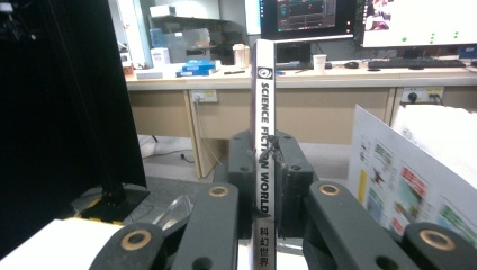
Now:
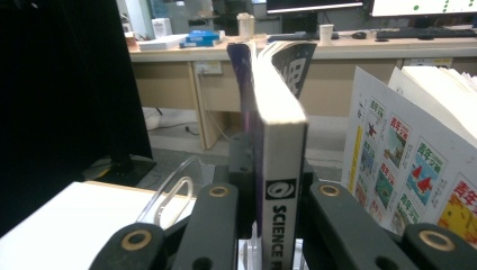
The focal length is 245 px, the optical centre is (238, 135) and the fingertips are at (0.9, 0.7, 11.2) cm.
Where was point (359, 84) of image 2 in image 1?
[360, 125]
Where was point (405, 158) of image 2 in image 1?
[422, 216]
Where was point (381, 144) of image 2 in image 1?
[391, 196]
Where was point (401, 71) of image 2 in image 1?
[404, 110]
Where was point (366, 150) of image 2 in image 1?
[372, 198]
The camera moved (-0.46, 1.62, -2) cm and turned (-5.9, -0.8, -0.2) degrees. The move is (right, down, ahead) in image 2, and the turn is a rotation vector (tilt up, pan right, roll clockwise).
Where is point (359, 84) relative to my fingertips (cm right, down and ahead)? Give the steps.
Match in image 1: (360, 125)
Lens distortion: small
Without the rotation = (360, 125) rotated by (5.9, 0.8, 0.2) degrees = (366, 100)
Shift in y = 100 - 84 = 16 px
Pixels from centre = 100 - 135 = -35 px
Depth = (focal length * move down - pixels from centre * move ahead) / shift = (245 * 1.62 - (-35) * (-2)) / 16 = (396.9 - 70) / 16 = 326.9 / 16 = 20.4 cm
Right of the camera = (x - centre x) * depth / focal length = (359 - 238) * 20.4 / 245 = 10.1 cm
Down from the camera = (y - centre y) * depth / focal length = (84 - 135) * 20.4 / 245 = -4.2 cm
Offset = (right, down, depth) - fingertips = (10.1, -4.2, 20.4) - (0.9, 0.7, 11.2) = (9.2, -4.9, 9.2) cm
Between the fingers? no
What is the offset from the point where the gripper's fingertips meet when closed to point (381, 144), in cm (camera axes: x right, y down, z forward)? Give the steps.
Match in image 1: (391, 196)
Lens distortion: small
Without the rotation = (391, 196) rotated by (5.9, 0.8, 0.2) degrees = (392, 171)
Shift in y = 171 - 144 = 27 px
Pixels from centre = 171 - 135 = 36 px
Depth = (focal length * move down - pixels from centre * move ahead) / shift = (245 * 1.62 - 36 * (-2)) / 27 = (396.9 - (-72)) / 27 = 468.9 / 27 = 17.4 cm
Right of the camera = (x - centre x) * depth / focal length = (381 - 238) * 17.4 / 245 = 10.2 cm
Down from the camera = (y - centre y) * depth / focal length = (144 - 135) * 17.4 / 245 = 0.6 cm
Offset = (right, down, depth) - fingertips = (10.2, 0.6, 17.4) - (0.9, 0.7, 11.2) = (9.3, -0.1, 6.2) cm
Between the fingers? no
